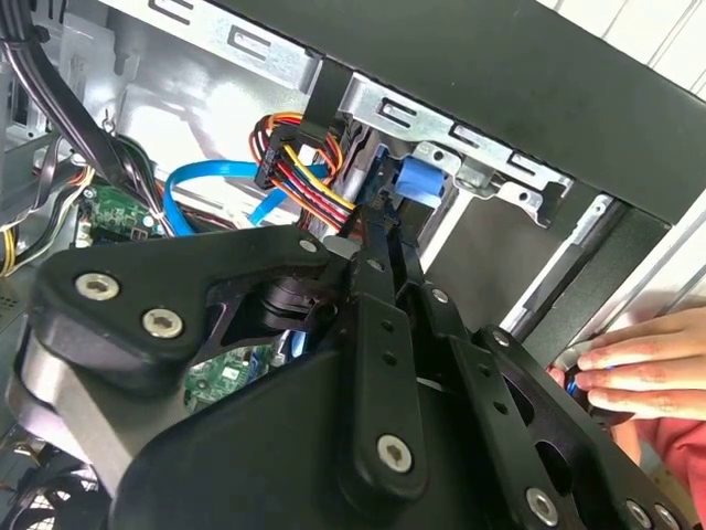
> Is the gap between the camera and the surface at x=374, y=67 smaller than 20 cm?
yes
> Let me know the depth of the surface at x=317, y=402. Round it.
about 7 cm
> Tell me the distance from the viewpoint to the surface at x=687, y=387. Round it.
about 33 cm
